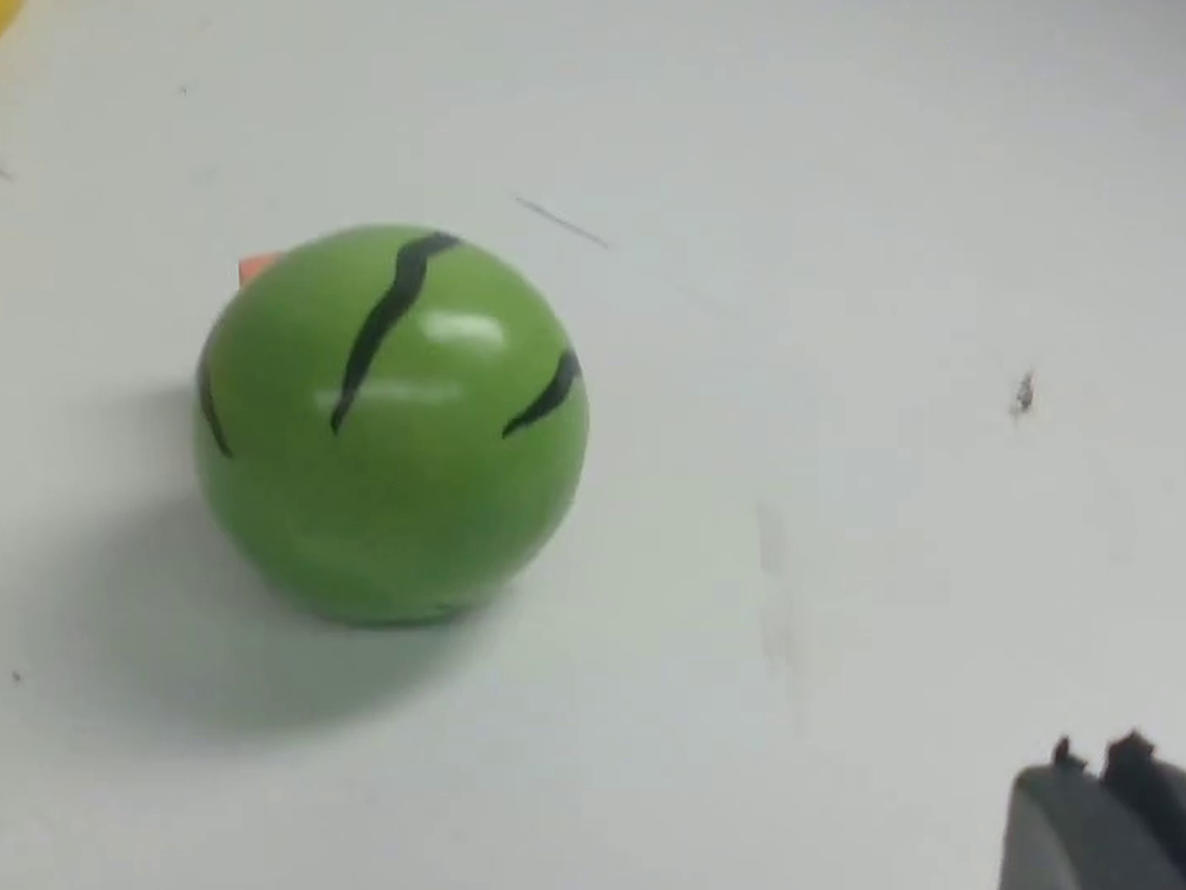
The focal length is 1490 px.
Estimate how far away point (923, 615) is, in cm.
30.7
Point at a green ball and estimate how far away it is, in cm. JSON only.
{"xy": [392, 421], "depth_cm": 25.5}
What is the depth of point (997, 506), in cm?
33.3
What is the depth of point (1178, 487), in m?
0.339
